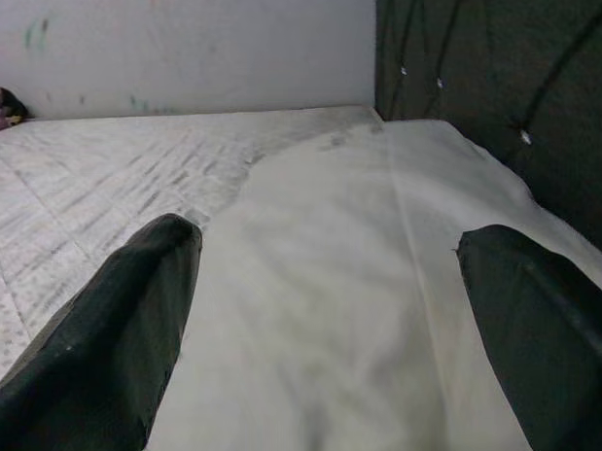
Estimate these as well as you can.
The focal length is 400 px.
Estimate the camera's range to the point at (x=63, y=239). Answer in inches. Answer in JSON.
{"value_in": 23.7}
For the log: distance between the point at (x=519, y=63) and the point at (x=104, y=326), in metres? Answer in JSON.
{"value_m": 0.428}
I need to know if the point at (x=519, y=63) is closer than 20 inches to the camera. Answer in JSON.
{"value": true}
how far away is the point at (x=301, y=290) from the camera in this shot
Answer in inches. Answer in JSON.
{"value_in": 8.8}
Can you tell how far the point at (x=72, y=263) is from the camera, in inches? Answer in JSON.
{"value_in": 21.2}
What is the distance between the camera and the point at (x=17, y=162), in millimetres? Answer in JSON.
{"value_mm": 964}
